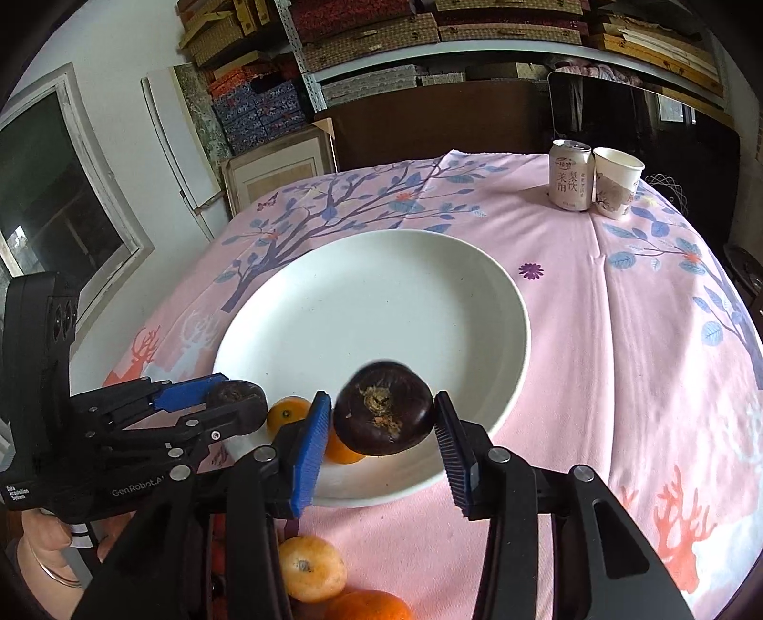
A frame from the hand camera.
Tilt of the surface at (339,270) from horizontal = 33 degrees
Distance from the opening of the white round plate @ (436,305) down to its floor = 3 centimeters
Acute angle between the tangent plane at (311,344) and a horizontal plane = 1 degree
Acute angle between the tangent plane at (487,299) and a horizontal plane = 39 degrees
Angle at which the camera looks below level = 43 degrees
